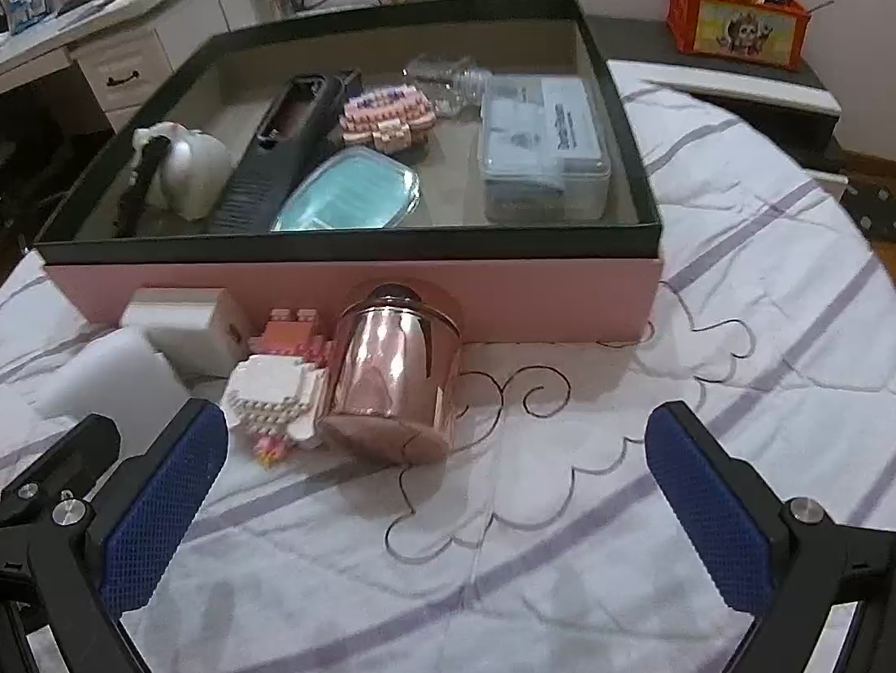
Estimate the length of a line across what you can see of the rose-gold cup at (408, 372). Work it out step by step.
Physical size ≈ 4.0 cm
Opposite edges: (331, 357), (452, 381)
Size in the image = sqrt((452 - 331)^2 + (381 - 357)^2) = 123 px
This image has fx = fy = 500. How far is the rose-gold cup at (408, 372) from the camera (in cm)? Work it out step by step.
Depth = focal length * physical size / size in the image = 500 * 4.0 / 123 = 16.3 cm
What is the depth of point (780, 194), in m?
0.222
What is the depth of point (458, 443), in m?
0.168
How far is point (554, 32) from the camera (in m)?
0.313
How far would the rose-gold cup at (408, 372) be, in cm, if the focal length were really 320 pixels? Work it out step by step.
Depth = focal length * physical size / size in the image = 320 * 4.0 / 123 = 10.4 cm
